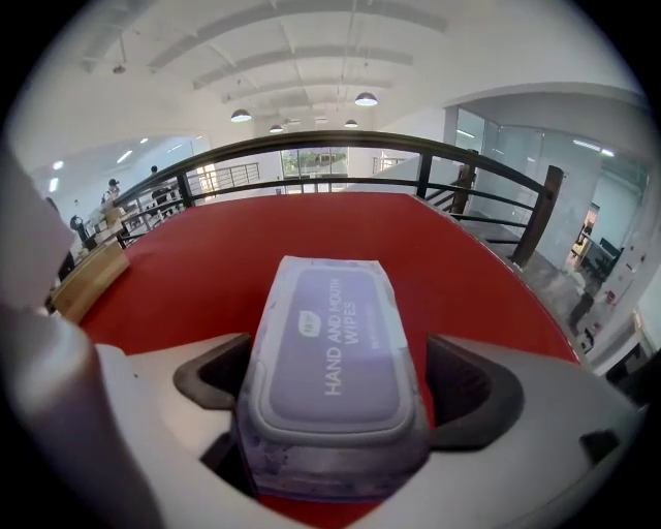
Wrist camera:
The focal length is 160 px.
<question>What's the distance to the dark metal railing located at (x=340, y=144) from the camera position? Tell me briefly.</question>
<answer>25.4 in.</answer>
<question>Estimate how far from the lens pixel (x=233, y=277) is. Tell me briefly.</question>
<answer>Around 9.1 in.</answer>
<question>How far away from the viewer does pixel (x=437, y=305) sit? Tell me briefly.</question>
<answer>Its depth is about 7.0 in.</answer>
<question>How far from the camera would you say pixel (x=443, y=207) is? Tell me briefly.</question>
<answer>Its depth is about 91.4 in.</answer>
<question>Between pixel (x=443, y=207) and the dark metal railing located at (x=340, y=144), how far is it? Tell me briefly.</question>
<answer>Estimated: 101.6 in.</answer>
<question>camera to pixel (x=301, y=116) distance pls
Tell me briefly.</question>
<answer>Estimated at 199.4 in.</answer>
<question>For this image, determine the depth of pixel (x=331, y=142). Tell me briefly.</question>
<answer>25.0 in.</answer>
